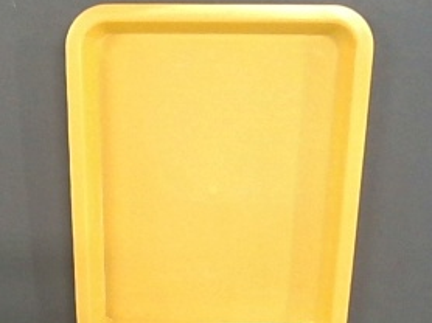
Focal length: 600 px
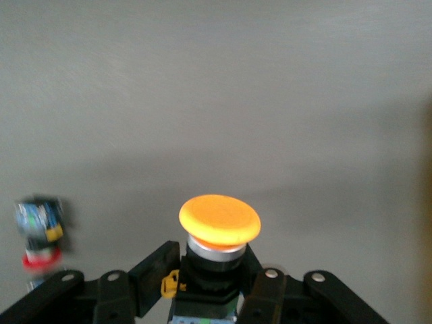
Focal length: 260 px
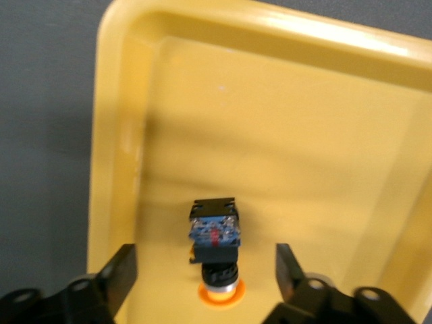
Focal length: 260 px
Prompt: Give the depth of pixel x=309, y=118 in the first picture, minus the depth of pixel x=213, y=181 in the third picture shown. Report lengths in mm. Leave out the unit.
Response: 374

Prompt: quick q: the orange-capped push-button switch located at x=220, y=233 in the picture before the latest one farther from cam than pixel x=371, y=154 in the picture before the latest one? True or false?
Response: false

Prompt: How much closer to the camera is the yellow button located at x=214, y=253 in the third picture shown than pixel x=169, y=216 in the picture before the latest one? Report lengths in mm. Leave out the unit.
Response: 118

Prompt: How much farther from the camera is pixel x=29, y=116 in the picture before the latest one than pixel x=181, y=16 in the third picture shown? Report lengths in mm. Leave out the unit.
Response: 138

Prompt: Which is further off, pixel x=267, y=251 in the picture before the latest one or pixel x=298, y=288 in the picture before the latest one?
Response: pixel x=267, y=251 in the picture before the latest one

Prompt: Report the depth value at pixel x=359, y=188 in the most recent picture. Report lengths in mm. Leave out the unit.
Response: 202

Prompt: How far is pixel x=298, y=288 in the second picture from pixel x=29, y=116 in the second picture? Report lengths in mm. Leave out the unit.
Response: 318

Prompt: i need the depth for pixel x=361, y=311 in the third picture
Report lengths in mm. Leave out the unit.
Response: 93

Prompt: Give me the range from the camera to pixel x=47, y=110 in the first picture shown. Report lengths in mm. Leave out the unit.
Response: 568

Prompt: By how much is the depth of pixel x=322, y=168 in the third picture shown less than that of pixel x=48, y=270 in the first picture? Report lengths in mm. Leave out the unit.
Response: 395

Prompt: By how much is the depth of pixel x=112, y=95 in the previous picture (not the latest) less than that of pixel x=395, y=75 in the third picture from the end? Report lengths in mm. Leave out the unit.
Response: 305

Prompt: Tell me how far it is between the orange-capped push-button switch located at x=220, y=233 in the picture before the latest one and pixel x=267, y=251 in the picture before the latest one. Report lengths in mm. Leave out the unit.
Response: 219

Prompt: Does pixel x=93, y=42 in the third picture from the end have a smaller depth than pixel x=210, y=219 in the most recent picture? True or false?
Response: false

